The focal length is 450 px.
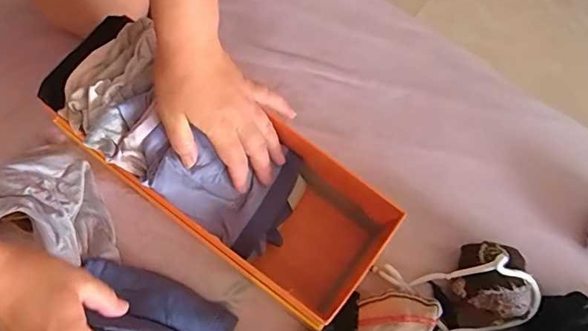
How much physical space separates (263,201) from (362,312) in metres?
0.149

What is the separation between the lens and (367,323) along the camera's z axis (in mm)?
446

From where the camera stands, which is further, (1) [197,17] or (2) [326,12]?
(2) [326,12]

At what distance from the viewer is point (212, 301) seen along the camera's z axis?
482 millimetres

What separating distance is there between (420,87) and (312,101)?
142 mm

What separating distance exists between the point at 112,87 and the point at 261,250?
0.225 meters

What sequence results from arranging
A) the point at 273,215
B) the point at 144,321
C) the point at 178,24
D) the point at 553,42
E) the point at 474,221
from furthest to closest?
the point at 553,42 → the point at 474,221 → the point at 273,215 → the point at 144,321 → the point at 178,24

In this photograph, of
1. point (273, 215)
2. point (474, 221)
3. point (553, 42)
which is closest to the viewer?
point (273, 215)

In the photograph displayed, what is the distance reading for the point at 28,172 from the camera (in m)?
0.454

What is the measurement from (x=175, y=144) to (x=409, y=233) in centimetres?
28.8

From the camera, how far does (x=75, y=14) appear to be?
55.0 centimetres

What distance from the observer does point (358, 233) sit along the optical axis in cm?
51.6

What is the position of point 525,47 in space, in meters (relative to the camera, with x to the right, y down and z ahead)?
(0.538, -0.277, 1.183)

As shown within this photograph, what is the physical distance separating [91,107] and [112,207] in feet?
0.406

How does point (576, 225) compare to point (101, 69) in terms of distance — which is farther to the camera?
point (576, 225)

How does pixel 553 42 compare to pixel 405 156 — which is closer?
pixel 405 156

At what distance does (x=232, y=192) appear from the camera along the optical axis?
1.509 feet

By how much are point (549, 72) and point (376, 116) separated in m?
0.780

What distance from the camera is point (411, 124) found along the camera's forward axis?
1.923 ft

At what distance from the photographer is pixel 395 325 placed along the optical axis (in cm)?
43.6

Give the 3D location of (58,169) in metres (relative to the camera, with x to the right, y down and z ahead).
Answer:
(-0.265, 0.003, 0.481)

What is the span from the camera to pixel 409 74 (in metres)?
0.604

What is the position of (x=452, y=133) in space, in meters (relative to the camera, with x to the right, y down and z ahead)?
(0.188, -0.037, 0.587)
